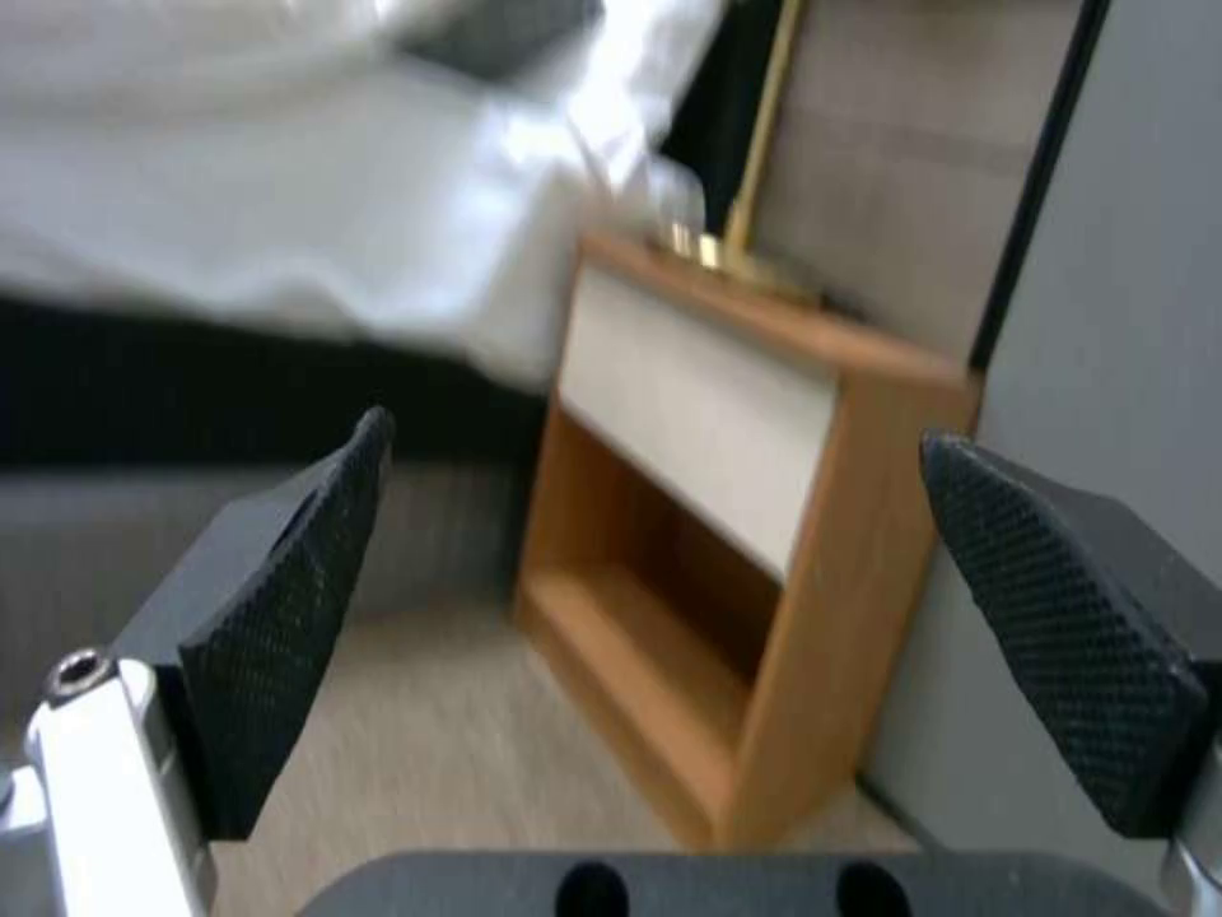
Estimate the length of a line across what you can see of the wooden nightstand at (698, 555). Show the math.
True size ≈ 46.5 cm
Opposite edges: (532, 504), (905, 620)
Size in pixels = √((905 − 532)² + (620 − 504)²) = 391 px
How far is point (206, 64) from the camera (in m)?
0.483
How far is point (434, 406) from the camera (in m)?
0.737
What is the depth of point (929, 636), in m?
0.716
